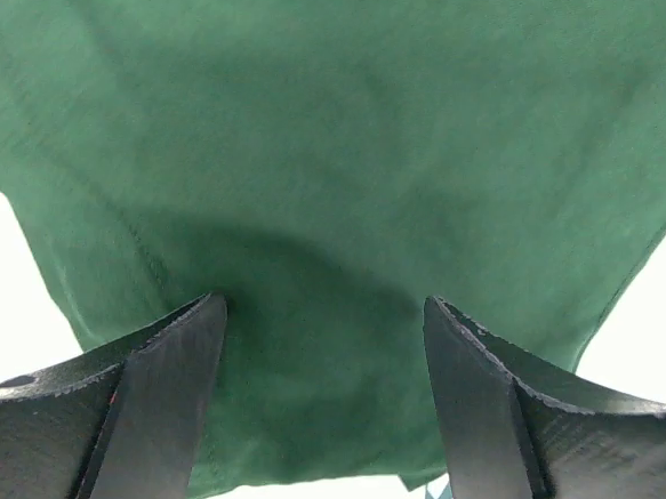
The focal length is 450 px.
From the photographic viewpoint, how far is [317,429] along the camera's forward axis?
171 millimetres

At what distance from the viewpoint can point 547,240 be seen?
17.4 centimetres

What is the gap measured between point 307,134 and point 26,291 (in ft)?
0.33

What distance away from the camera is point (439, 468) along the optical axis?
18.8 centimetres

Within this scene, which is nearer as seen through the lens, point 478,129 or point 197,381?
point 197,381

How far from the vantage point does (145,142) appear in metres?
0.14

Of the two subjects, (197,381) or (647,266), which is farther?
(647,266)

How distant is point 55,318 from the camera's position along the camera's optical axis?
0.14 m

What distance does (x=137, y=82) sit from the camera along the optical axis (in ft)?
0.43

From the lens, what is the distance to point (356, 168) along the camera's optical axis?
0.15m

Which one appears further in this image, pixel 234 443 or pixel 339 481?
pixel 339 481

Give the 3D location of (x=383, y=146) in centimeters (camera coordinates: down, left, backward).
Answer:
(-3.4, -1.7, -15.0)

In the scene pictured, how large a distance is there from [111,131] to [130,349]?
0.236 feet

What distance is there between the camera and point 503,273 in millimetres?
174

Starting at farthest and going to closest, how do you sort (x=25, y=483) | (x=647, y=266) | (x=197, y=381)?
(x=647, y=266) → (x=197, y=381) → (x=25, y=483)

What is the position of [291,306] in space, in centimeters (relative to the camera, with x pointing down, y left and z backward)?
(2.0, 1.4, -15.9)

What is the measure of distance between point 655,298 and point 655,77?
10.2 cm

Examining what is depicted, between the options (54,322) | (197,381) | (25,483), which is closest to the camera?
(25,483)

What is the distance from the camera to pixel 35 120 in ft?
0.42

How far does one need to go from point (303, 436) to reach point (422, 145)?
11.6 centimetres

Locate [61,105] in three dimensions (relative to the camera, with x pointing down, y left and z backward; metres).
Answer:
(-0.041, 0.078, -0.128)

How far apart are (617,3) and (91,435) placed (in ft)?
0.67

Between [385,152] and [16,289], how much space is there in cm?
12.4
